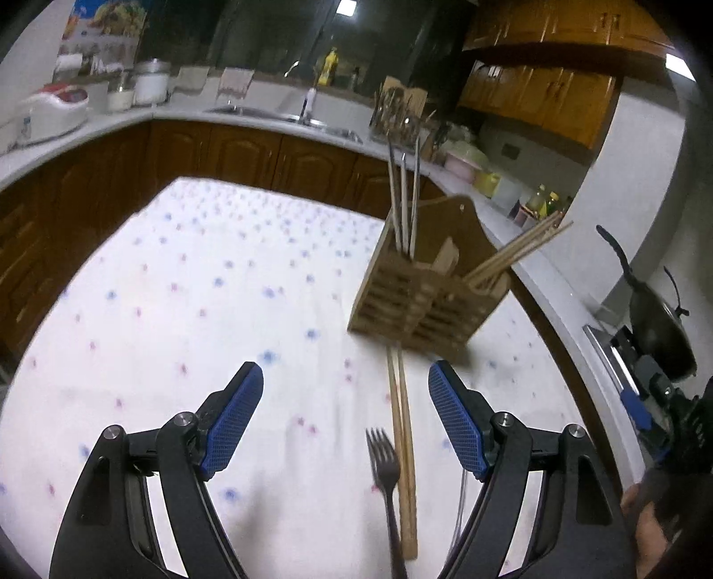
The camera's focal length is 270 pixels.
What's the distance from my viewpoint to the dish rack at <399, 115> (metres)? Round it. 1.28 metres
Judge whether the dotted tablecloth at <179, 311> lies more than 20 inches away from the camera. No
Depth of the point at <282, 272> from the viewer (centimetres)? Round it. 36 centimetres
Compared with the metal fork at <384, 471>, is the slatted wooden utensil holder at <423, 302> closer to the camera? No
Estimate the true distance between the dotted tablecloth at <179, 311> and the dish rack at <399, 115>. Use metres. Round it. 1.53 metres
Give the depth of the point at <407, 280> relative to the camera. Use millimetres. 266 millimetres
